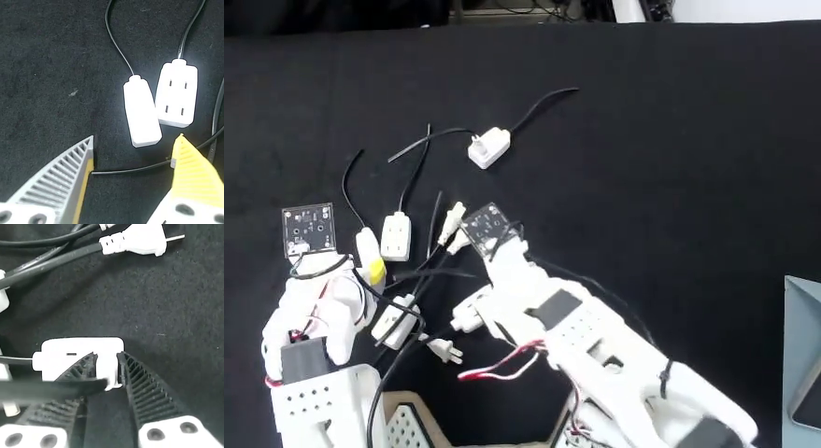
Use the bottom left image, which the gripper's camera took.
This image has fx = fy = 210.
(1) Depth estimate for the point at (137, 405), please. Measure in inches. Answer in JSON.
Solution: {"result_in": 3.5}
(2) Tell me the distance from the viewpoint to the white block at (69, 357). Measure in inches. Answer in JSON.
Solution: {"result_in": 5.0}
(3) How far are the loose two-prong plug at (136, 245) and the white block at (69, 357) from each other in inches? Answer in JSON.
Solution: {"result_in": 3.0}
